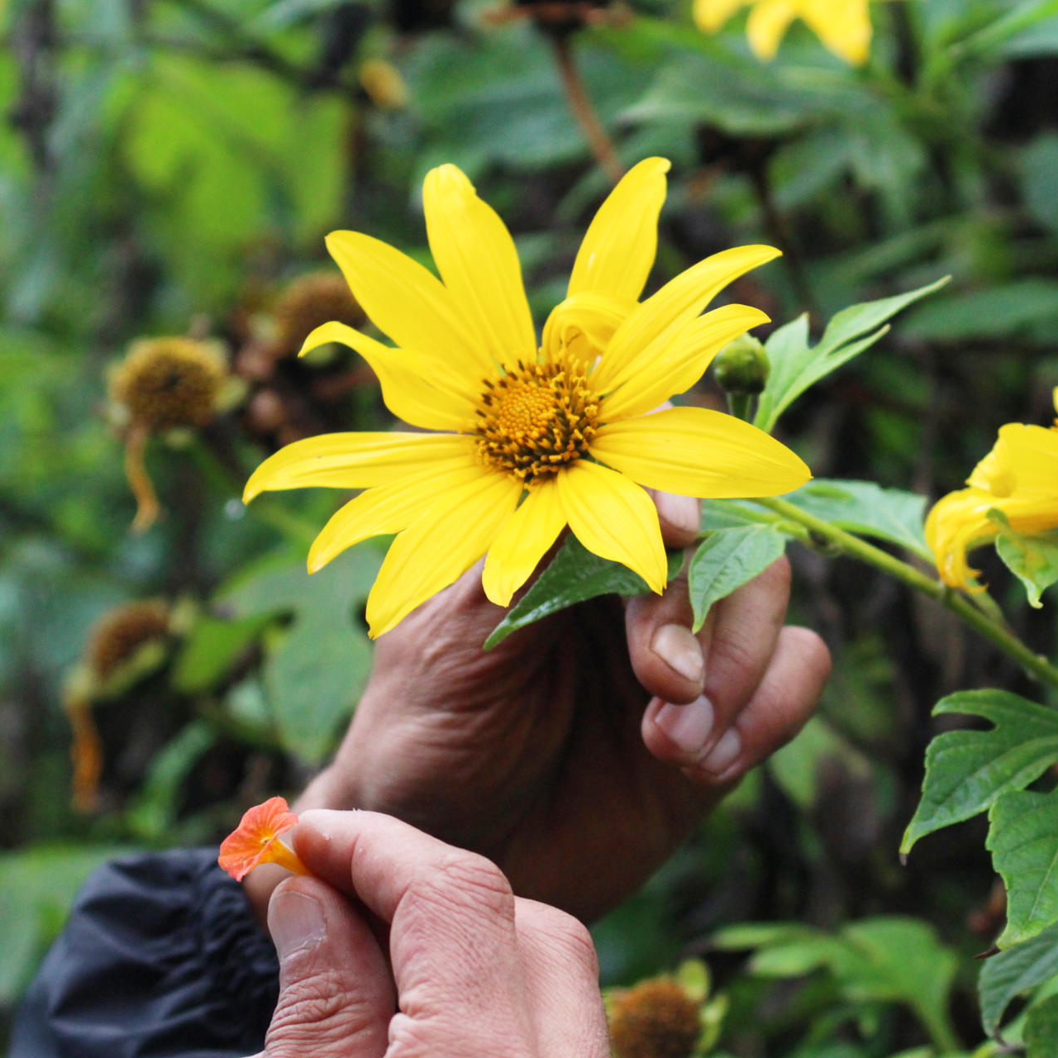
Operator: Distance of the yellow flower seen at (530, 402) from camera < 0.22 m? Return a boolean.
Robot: false
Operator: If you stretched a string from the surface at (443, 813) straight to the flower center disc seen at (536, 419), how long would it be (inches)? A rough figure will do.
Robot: 6 in
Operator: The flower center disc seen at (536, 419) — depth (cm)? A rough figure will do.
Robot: 35 cm
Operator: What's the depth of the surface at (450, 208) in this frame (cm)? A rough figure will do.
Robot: 36 cm
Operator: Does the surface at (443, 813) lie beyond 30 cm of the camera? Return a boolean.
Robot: true
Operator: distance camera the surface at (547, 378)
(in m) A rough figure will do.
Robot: 0.36 m
